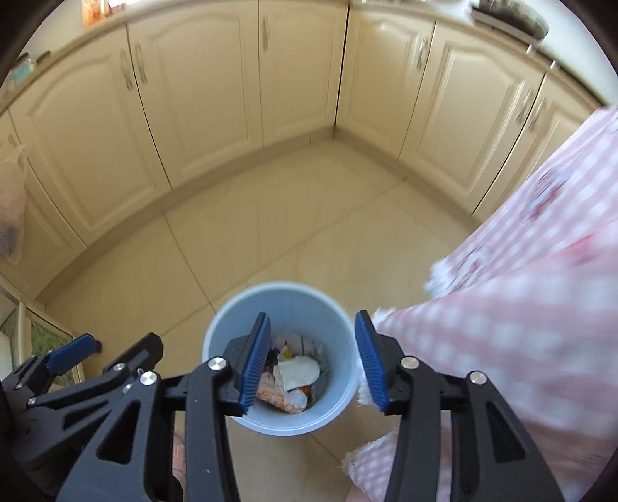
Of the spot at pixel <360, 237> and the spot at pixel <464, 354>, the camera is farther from the spot at pixel <360, 237>.
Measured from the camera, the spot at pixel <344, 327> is 36.8 cm away.
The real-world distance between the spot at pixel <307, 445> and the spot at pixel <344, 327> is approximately 35.4 cm.
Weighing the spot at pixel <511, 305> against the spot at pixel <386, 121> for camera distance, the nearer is the spot at pixel <511, 305>.
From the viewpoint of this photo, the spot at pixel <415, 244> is 80.0 cm away.
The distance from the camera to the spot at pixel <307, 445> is 44.3 cm.
